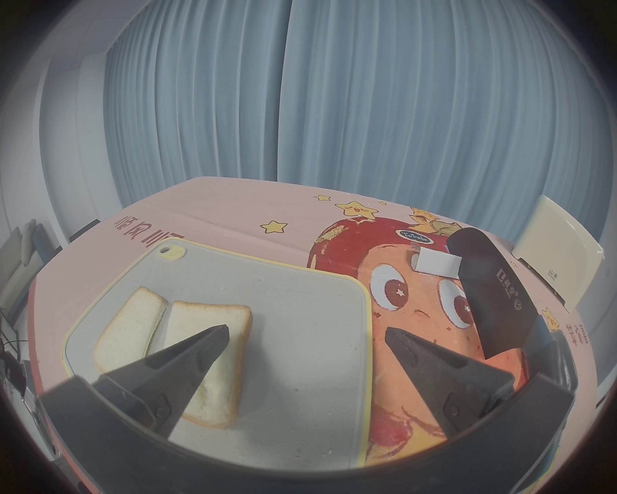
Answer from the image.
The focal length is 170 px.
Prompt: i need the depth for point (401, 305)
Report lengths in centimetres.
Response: Its depth is about 13.3 cm.

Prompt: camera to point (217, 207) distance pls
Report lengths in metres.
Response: 0.274 m.

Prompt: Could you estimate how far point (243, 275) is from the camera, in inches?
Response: It's 5.8 in away.

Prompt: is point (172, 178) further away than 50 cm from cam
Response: Yep

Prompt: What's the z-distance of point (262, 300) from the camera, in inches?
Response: Roughly 5.0 in from the viewpoint.

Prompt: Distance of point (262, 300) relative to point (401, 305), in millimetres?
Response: Estimated: 121 mm.

